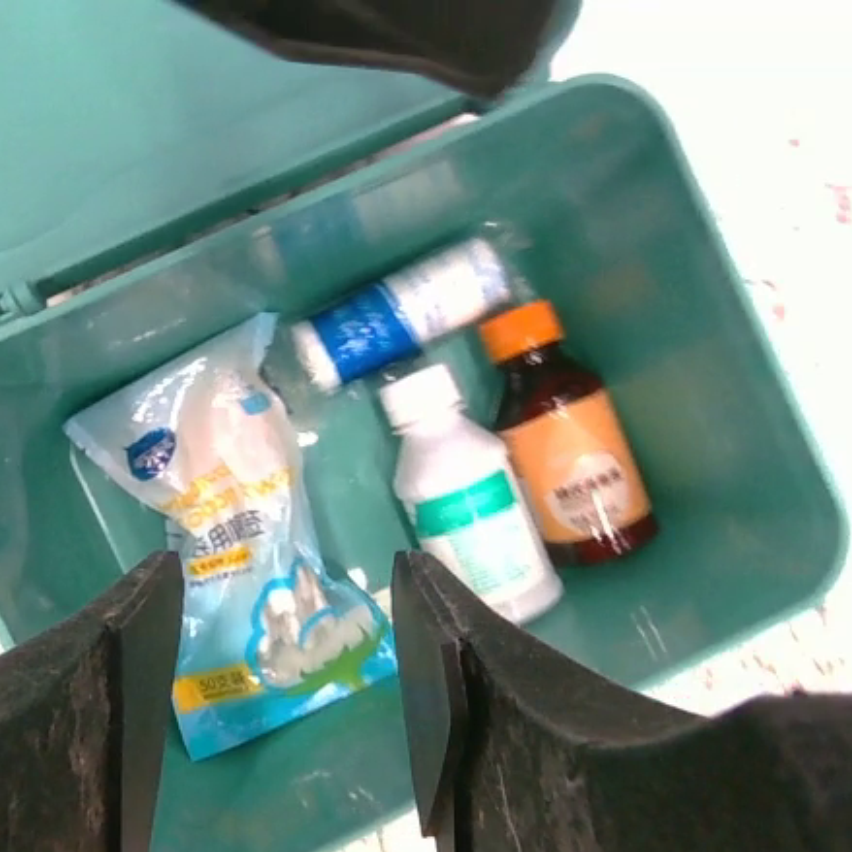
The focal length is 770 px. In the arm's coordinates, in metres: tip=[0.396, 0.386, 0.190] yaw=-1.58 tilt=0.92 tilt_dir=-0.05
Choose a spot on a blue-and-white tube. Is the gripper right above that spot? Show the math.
Blue-and-white tube: at (396, 311)
Going straight down, the gripper lands at: (273, 533)
Error right in the picture ≈ 0.046 m
Error up in the picture ≈ 0.082 m
Picture right, in the arm's axes = (cos(yaw), sin(yaw)) = (cos(-1.58), sin(-1.58)) = (-0.009, -1.000)
Picture up, in the arm's axes = (-sin(yaw), cos(yaw)) = (1.000, -0.009)
Move = error right × picture right + error up × picture up = 0.046 × (-0.009, -1.000) + 0.082 × (1.000, -0.009) = (0.082, -0.047) m
Target = tip + move = (0.396, 0.386) + (0.082, -0.047) = (0.478, 0.339) m
Distance to move = √(0.082² + (-0.047)²) = 0.095 m
Lined up (within 0.02 m)? 0.095 ≥ 0.02, so no
